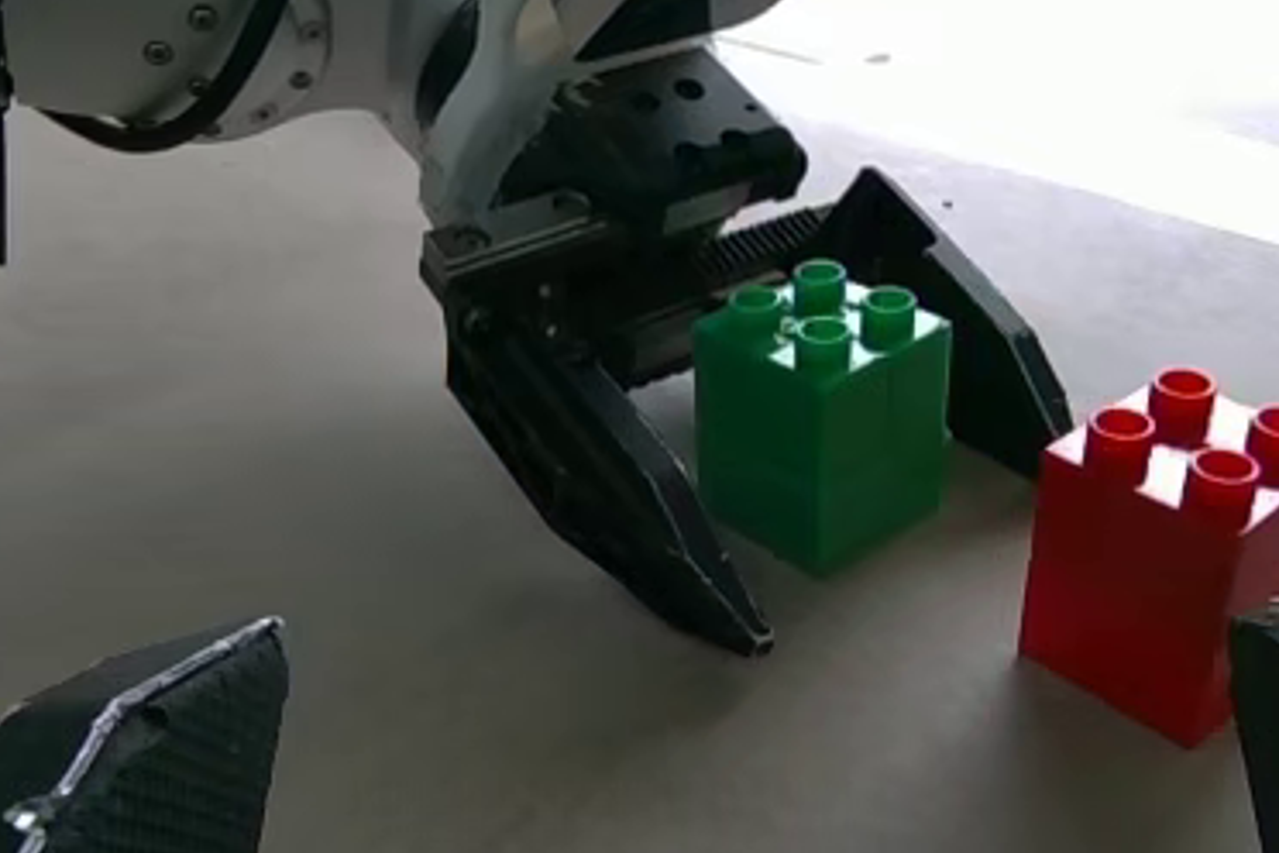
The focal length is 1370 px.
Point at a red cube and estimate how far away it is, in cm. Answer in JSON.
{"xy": [1181, 552], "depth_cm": 17.8}
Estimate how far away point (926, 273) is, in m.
0.258
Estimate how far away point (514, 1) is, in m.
0.225
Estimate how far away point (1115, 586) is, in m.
0.189
